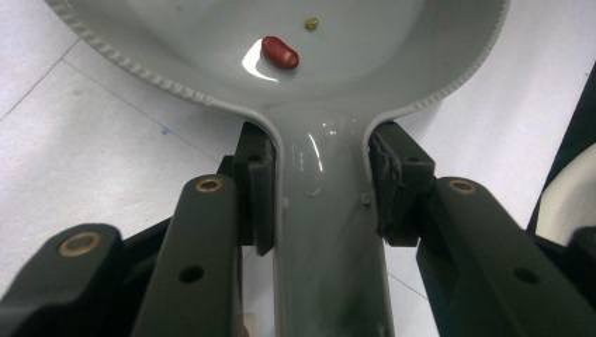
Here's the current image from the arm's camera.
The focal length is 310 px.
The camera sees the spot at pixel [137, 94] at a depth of 4.4 inches.
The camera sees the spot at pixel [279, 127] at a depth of 3.5 inches.
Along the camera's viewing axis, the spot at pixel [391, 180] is 3.0 inches out.
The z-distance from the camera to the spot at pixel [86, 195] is 4.0 inches.
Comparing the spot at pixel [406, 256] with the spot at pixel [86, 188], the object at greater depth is the spot at pixel [406, 256].
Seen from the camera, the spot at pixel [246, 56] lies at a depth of 4.3 inches.
